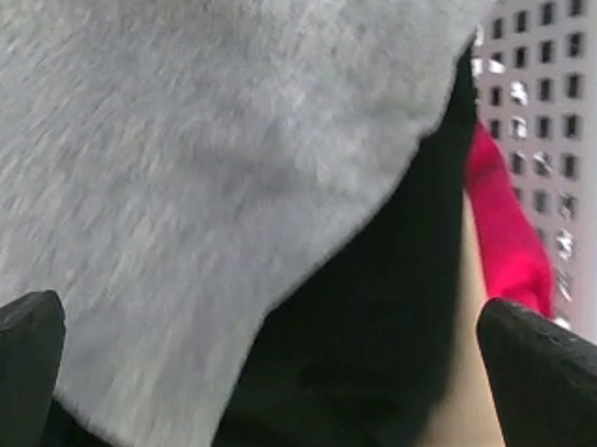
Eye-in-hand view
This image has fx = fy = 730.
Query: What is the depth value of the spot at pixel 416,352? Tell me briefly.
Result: Somewhere near 171 mm.
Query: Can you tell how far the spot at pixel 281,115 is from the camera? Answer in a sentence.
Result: The spot at pixel 281,115 sits about 161 mm away.
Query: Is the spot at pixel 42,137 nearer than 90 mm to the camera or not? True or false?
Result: False
